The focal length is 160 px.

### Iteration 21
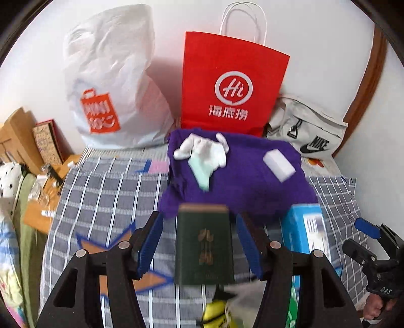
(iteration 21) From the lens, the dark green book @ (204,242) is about 0.196 metres away.
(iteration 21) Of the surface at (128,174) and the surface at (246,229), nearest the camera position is the surface at (246,229).

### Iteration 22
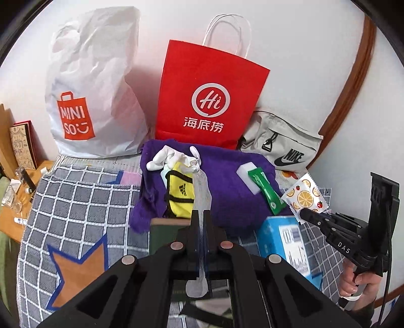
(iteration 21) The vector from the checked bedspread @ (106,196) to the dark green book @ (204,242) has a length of 0.218 metres.

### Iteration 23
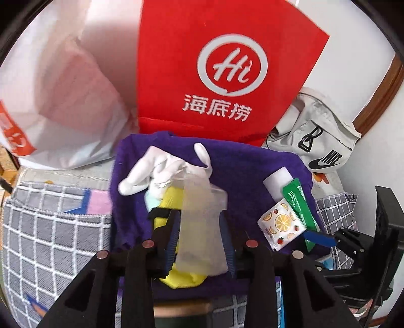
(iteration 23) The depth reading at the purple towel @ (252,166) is 0.270 metres.
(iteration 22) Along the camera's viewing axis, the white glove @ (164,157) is 0.319 metres out.
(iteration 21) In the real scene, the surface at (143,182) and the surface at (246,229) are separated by 0.264 metres, point to point.
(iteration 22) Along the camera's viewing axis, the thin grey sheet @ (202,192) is 0.149 metres out.
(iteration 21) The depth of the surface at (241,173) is 0.350 metres.
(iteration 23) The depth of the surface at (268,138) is 0.323 metres.
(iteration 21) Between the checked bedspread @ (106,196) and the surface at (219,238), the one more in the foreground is the surface at (219,238).
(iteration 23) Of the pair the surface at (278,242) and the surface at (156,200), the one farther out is the surface at (278,242).
